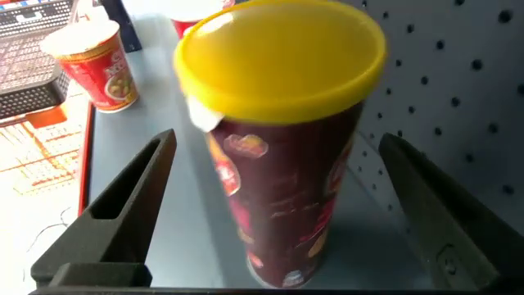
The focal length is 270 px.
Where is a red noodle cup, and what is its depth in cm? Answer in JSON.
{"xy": [84, 45], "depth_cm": 32.7}
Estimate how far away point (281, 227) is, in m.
0.14
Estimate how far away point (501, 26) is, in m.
0.13
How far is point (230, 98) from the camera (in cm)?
8.1
